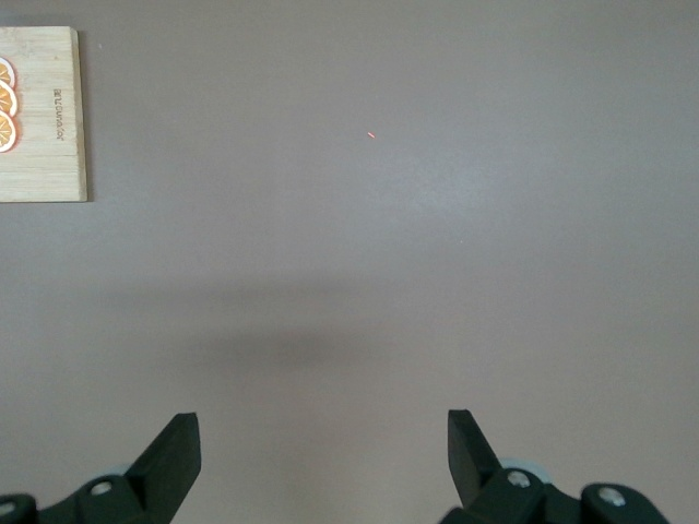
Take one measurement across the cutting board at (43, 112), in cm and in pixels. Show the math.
True size ≈ 23.4 cm
Endpoints: (43, 27), (43, 201)
Size in pixels = 201 - 27 = 174 px
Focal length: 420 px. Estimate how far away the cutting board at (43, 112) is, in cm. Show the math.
Distance = focal length × true size / size in pixels = 420 × 23.4 / 174 = 56.5 cm
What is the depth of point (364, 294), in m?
0.605
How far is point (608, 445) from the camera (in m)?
0.611
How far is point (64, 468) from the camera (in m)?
0.651
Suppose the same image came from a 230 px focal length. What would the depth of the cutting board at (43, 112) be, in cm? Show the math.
Distance = focal length × true size / size in pixels = 230 × 23.4 / 174 = 30.9 cm
